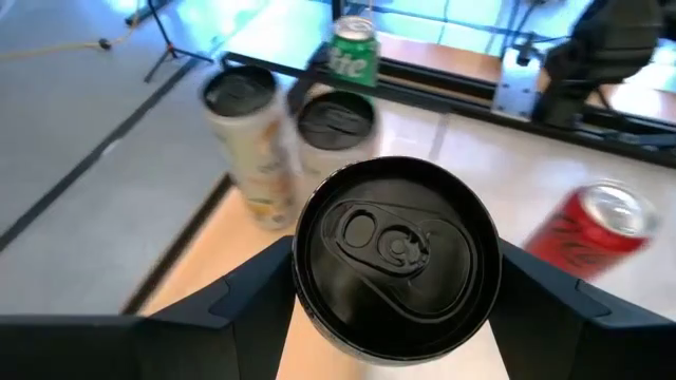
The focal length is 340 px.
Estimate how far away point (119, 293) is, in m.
1.177
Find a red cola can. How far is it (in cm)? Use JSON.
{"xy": [599, 227], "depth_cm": 26.5}
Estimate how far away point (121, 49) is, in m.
2.027
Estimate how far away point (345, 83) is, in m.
0.465
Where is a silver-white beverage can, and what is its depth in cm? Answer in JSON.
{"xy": [339, 117], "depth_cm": 21.8}
